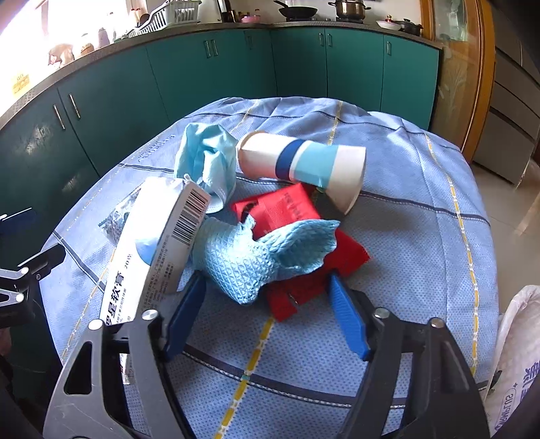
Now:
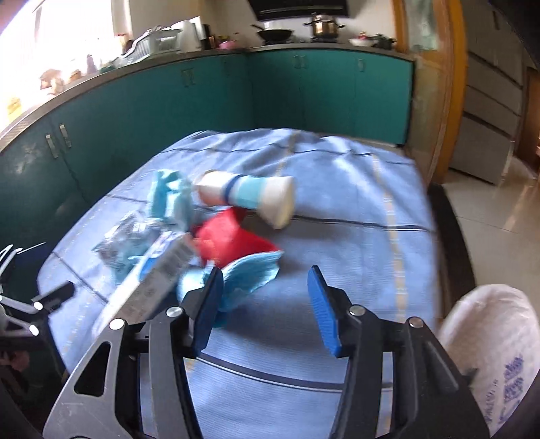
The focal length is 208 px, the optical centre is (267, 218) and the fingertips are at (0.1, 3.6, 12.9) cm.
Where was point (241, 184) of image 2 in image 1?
[303, 151]
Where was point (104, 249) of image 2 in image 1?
[111, 225]
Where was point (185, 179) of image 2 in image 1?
[229, 135]
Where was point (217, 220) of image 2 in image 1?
[274, 193]
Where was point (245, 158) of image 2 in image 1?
[289, 124]
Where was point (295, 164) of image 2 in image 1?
[348, 135]
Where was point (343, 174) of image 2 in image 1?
[401, 151]
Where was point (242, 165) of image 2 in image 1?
[288, 131]
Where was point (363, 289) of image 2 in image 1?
[443, 284]
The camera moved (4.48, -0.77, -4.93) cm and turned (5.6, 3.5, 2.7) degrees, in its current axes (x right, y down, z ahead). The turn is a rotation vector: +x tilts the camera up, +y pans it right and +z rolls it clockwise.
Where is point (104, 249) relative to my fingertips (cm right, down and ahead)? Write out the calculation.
Match in image 1: (111, 225)
Lens distortion: too large to triangulate
Depth by eye ≈ 18.3 cm
Right of the camera ≈ -18.8 cm
Down from the camera ≈ 3.5 cm
Offset = (right, down, depth) − fingertips = (-18.8, 3.5, 18.3) − (0.1, 3.6, 12.9) = (-18.9, -0.1, 5.4) cm
Would the fingertips close on that exact spot? no
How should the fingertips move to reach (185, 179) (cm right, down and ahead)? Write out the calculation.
Match in image 1: (229, 135)
Lens distortion: too large to triangulate
Depth by eye ≈ 21.0 cm
Right of the camera ≈ -8.8 cm
Down from the camera ≈ -4.3 cm
Offset = (right, down, depth) − fingertips = (-8.8, -4.3, 21.0) − (0.1, 3.6, 12.9) = (-8.9, -7.9, 8.1) cm
Would the fingertips close on that exact spot? no
